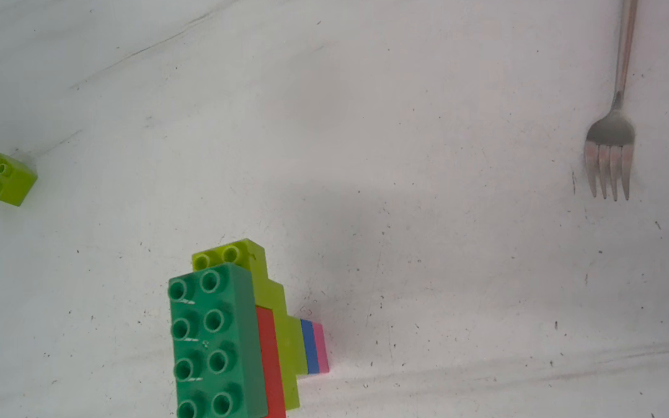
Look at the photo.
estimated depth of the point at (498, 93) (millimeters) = 297
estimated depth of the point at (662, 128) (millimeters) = 255
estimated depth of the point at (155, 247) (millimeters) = 349
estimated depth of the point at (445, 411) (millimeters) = 242
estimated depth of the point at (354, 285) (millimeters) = 286
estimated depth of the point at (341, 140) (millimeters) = 326
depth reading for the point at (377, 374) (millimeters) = 262
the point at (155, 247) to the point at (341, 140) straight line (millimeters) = 170
